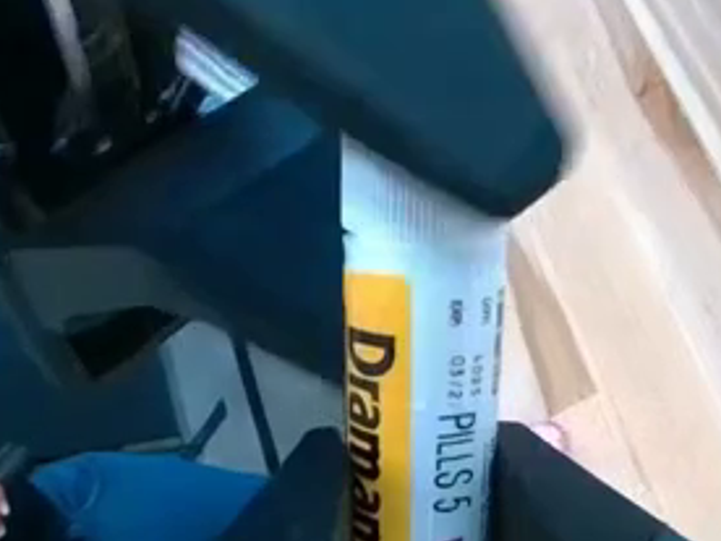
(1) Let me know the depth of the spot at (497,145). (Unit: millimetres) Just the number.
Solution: 83
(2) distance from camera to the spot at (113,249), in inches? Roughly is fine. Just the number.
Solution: 5
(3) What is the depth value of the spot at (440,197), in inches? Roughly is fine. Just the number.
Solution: 3
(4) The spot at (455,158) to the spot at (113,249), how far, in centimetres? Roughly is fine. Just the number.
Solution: 6
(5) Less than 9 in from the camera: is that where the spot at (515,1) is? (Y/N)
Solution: N.
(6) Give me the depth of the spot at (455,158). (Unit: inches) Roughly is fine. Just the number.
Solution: 3
